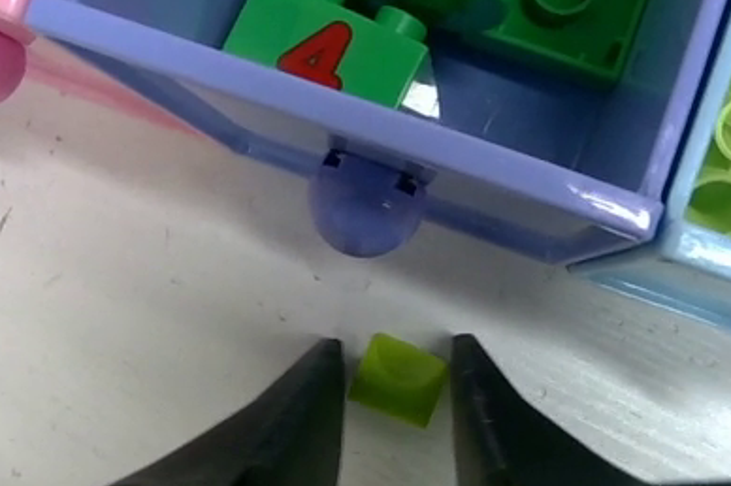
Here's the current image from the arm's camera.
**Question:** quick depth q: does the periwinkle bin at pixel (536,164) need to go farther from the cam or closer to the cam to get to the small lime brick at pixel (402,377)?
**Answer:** farther

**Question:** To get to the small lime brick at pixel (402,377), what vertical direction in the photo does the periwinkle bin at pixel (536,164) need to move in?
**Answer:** down

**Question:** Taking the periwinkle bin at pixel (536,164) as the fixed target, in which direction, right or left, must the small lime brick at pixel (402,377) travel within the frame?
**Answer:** right

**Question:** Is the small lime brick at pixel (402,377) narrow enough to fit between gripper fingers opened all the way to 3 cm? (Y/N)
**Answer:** Y

